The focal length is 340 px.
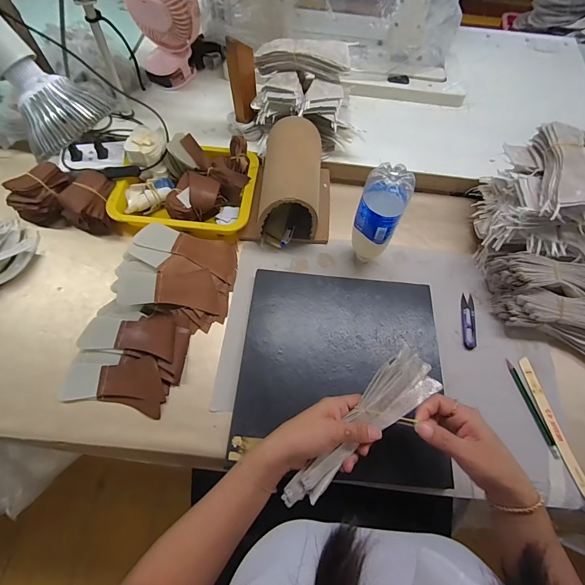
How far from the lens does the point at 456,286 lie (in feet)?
1.968

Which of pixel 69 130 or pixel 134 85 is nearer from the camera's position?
pixel 69 130

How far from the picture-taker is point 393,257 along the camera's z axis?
63.0 cm

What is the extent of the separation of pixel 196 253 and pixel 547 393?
23.77 inches

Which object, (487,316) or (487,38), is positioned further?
(487,38)

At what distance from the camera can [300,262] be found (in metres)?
0.618

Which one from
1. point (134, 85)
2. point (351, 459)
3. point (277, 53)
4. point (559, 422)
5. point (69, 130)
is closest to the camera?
point (69, 130)

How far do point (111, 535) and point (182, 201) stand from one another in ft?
3.745

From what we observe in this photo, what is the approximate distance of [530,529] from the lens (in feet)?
1.106

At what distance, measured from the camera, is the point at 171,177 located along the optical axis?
0.654 m

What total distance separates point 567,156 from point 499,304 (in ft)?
0.789

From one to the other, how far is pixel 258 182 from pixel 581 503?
2.314 feet

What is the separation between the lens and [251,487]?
1.171 ft

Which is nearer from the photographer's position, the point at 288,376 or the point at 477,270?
the point at 288,376

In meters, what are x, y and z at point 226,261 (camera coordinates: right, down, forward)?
(-0.118, -0.056, 0.604)

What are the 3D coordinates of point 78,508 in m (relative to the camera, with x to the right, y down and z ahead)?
(-0.662, 0.669, 1.060)

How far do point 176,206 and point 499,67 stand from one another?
0.844 meters

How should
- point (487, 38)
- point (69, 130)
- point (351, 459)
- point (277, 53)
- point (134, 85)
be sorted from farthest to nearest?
point (487, 38) → point (134, 85) → point (277, 53) → point (351, 459) → point (69, 130)

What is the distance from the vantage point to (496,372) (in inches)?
21.19

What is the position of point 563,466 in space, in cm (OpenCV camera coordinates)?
(38.5, 24.7, 47.8)

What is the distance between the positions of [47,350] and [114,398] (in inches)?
5.66

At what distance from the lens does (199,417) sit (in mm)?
506

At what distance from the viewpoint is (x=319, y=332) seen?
540mm
